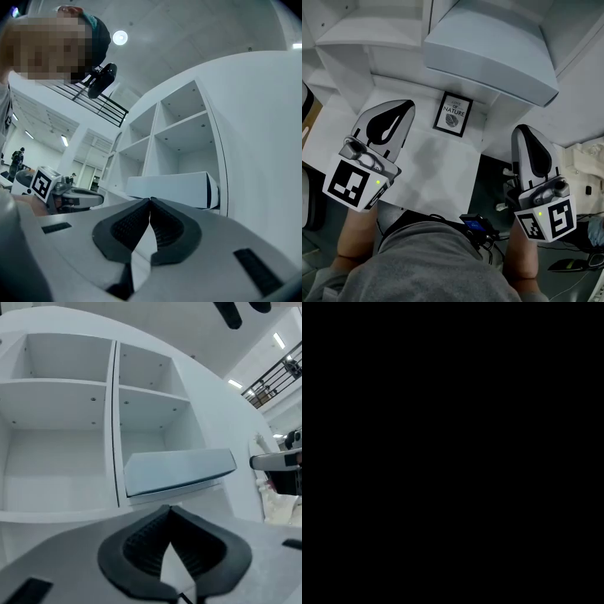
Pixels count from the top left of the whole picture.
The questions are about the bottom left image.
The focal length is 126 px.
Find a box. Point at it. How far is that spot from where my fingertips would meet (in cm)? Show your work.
Where the fingertips would meet: at (178, 504), depth ≈ 11.0 cm
Box: at (175, 470), depth ≈ 21.6 cm
Forward = object depth − fingertip depth = 21.6 − 11.0 = 10.6 cm
Right of the fingertips ≈ 0.1 cm
Down from the fingertips ≈ -1.2 cm
Distance = √(forward² + right² + down²) = √(10.6² + 0.1² + (-1.2)²) = 10.7 cm
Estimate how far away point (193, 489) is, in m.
0.30
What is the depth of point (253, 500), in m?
0.78
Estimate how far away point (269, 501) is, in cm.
80.0
